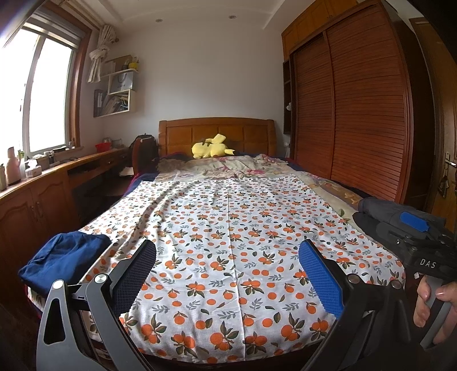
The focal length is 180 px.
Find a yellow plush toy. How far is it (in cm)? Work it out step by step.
Position in the image: (213, 147)
Edge pixels: (191, 149), (225, 144)
Apparent size = sqrt((225 - 191)^2 + (149 - 144)^2) = 34 px
Physical size ≈ 38.1 cm
Depth = focal length * physical size / apparent size = 180 * 38.1 / 34 = 201.7 cm
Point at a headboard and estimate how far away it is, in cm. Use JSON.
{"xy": [250, 135], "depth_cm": 212.5}
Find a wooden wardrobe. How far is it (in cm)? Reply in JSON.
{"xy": [362, 131], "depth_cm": 83.9}
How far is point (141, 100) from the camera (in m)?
1.88
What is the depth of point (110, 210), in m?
0.81
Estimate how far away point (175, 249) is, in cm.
53.4
